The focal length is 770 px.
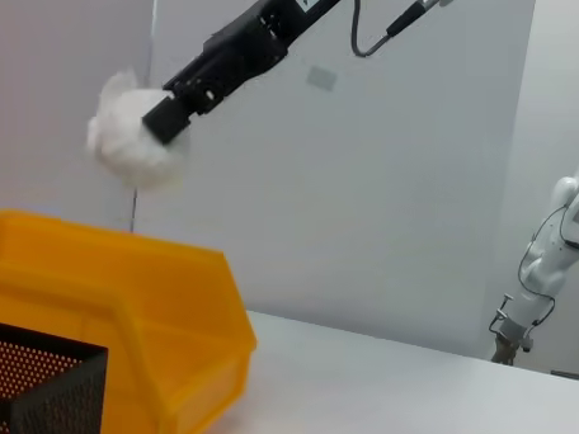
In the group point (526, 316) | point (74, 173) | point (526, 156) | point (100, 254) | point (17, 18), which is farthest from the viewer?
point (526, 156)

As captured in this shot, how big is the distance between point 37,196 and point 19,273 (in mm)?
282

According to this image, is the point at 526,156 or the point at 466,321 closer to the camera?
the point at 466,321

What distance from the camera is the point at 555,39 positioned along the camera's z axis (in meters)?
2.372

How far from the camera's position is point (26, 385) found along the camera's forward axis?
0.375 m

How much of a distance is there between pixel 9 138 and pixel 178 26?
0.261 m

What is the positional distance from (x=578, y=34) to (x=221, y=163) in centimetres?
185.3

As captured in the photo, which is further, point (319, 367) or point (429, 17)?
point (429, 17)

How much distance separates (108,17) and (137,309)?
344 millimetres

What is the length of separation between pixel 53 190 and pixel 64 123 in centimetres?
6.4

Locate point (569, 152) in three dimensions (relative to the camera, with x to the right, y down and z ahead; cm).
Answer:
(86.7, -19.9, 239.9)

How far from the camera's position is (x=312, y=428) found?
56.7cm

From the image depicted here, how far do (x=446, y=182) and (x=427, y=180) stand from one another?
19mm

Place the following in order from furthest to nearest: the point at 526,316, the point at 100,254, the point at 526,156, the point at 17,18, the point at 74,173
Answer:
the point at 526,156, the point at 526,316, the point at 74,173, the point at 17,18, the point at 100,254

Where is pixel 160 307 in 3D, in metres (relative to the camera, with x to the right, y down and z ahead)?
(-0.092, 0.065, 0.555)

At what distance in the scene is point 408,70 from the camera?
79.2 cm

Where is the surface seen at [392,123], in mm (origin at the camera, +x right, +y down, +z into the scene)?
(108, -97, 801)

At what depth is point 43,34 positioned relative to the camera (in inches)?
26.65

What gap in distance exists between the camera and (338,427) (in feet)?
1.885

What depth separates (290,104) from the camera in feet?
2.701

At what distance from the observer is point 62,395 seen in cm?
32.7

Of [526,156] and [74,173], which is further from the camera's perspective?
[526,156]

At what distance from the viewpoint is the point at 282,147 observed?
83.0 cm
